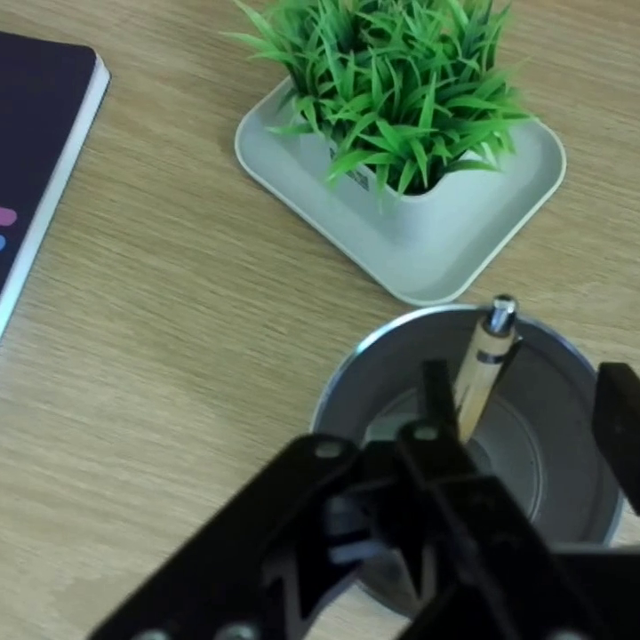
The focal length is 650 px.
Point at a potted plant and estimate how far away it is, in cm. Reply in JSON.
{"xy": [396, 116], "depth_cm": 24.3}
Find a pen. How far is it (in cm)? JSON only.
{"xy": [495, 332], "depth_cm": 17.5}
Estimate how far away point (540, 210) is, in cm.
30.9
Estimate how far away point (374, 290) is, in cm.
29.9
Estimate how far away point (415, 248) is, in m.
0.299
